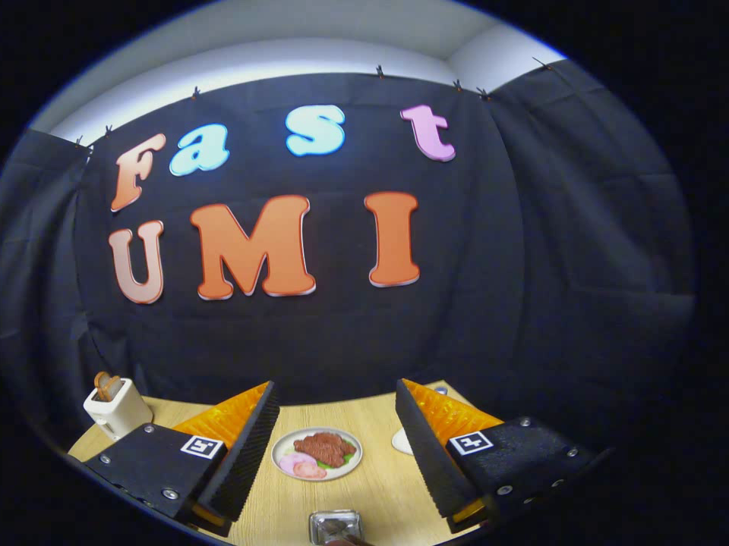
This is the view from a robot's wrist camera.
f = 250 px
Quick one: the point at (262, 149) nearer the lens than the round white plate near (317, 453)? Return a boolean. False
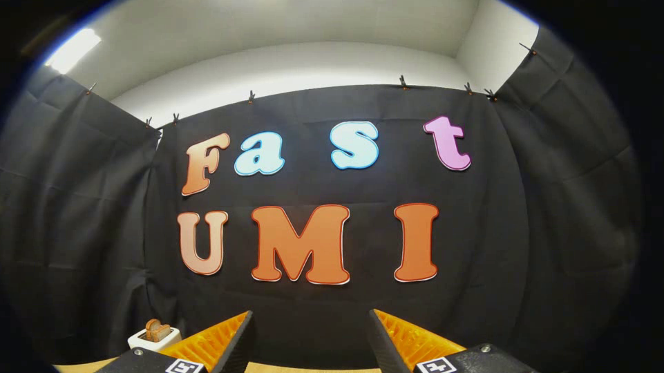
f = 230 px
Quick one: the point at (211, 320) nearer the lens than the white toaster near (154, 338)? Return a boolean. False
